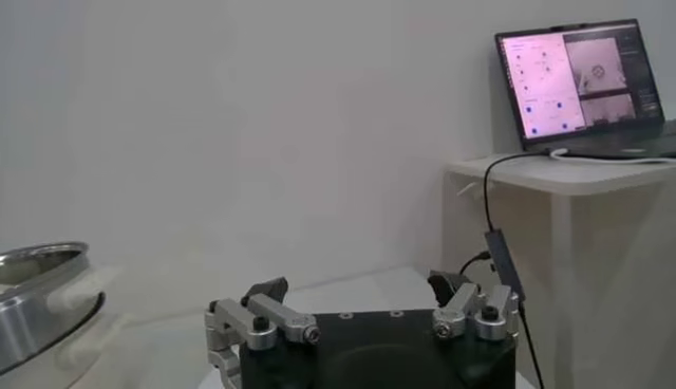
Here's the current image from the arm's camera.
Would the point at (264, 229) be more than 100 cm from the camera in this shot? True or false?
False
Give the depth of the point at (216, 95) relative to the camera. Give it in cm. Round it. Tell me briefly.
The distance from the camera to the point at (216, 95) is 61 cm.
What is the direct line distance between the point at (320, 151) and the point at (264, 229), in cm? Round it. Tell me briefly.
The point at (320, 151) and the point at (264, 229) sit about 19 cm from each other.
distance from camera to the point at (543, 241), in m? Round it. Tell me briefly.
From where the picture was taken, the point at (543, 241) is about 0.67 m away.
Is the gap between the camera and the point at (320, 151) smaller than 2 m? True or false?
True
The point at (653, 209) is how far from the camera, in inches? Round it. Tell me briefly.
Relative to the camera, the point at (653, 209) sits at a depth of 30 in.
